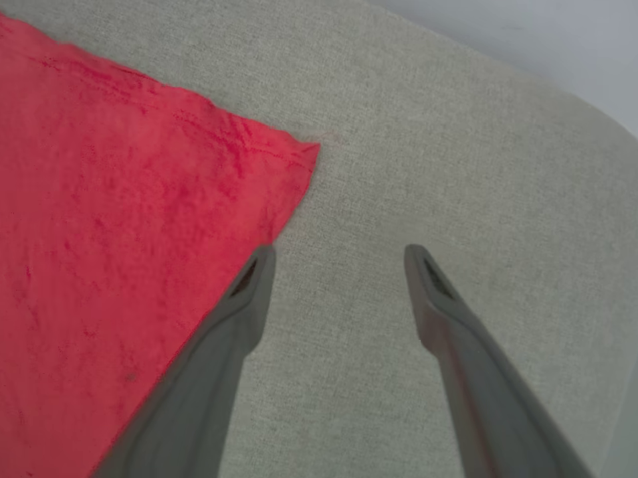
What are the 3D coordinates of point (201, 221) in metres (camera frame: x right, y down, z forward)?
(-0.069, -0.011, 0.195)

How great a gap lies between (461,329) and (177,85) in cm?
20.7

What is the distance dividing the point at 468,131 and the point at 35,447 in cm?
33.6

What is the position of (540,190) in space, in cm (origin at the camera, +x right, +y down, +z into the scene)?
(16.3, -3.6, 23.2)

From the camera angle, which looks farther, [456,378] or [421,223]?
[421,223]

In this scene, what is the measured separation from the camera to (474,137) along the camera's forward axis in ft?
0.74

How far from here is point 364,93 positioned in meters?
0.22

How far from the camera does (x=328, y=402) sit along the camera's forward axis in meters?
0.21

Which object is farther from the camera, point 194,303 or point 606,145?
point 606,145

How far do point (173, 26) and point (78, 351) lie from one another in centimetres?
20.2

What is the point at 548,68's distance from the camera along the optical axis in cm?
38.5

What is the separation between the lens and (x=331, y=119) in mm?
211

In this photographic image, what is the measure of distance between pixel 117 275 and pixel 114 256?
0.036ft

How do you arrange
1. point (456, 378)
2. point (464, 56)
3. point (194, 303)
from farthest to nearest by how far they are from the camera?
1. point (464, 56)
2. point (194, 303)
3. point (456, 378)

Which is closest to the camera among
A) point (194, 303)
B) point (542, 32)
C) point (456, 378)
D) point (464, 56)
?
point (456, 378)

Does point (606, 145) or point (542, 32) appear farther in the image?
point (542, 32)

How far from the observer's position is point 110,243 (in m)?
0.19

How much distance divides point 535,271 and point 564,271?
2.6 centimetres

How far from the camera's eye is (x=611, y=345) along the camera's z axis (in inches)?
9.60

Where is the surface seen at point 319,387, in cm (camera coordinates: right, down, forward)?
(0.1, 9.3, 20.6)

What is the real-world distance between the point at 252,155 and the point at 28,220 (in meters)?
0.13

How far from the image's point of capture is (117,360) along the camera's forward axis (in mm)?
190

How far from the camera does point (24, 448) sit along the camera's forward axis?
187mm
